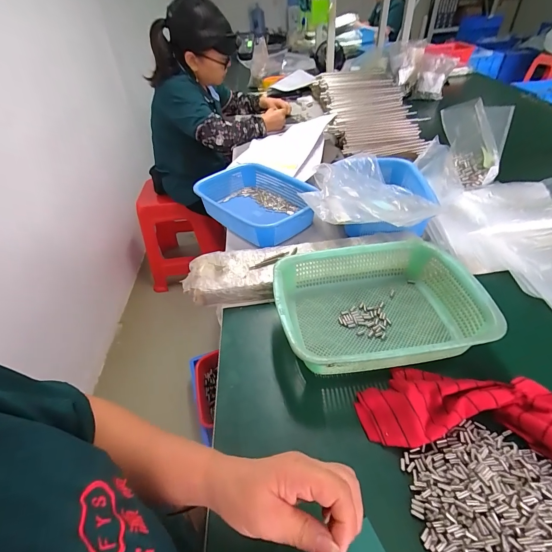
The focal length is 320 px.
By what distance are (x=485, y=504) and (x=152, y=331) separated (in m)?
1.526

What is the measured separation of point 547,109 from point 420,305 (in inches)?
49.61

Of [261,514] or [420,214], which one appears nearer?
[261,514]

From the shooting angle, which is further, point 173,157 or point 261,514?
point 173,157

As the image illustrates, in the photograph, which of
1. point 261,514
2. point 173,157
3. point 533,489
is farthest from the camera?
point 173,157

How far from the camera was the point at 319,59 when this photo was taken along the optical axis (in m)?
1.573

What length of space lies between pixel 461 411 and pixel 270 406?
0.238 meters

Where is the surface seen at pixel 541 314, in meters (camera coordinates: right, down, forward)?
(0.455, 0.067, 0.562)

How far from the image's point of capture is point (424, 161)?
0.785 metres

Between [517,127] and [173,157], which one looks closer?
[173,157]

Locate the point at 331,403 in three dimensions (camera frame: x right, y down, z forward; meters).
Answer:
(0.078, 0.182, 0.455)

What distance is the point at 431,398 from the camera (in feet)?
1.350

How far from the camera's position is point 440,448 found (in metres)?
0.385

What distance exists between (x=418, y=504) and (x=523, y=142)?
1.467m

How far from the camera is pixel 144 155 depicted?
1.286 metres

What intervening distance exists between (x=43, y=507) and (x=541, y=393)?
0.499 meters

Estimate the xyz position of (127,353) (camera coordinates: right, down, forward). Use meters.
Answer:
(-0.735, 0.385, 1.551)

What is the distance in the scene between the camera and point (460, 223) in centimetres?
67.2

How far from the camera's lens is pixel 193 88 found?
103.2 centimetres

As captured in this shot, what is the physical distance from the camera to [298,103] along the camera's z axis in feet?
4.697

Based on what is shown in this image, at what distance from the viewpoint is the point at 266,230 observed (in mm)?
646

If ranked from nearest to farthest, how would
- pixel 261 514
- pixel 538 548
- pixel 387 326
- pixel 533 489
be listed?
1. pixel 261 514
2. pixel 538 548
3. pixel 533 489
4. pixel 387 326

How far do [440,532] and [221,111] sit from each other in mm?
1454
